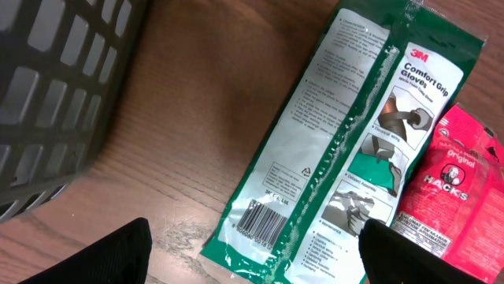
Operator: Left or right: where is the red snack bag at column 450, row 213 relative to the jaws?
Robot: Right.
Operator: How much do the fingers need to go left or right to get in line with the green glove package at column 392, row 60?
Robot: Right: 126 mm.
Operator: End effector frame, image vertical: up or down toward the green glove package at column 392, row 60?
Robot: Up.
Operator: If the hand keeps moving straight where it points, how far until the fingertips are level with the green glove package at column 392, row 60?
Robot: 168 mm.
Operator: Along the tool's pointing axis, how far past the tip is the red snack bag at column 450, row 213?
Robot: 94 mm.
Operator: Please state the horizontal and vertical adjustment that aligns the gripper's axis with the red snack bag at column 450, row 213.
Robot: Right: 166 mm; down: 74 mm.
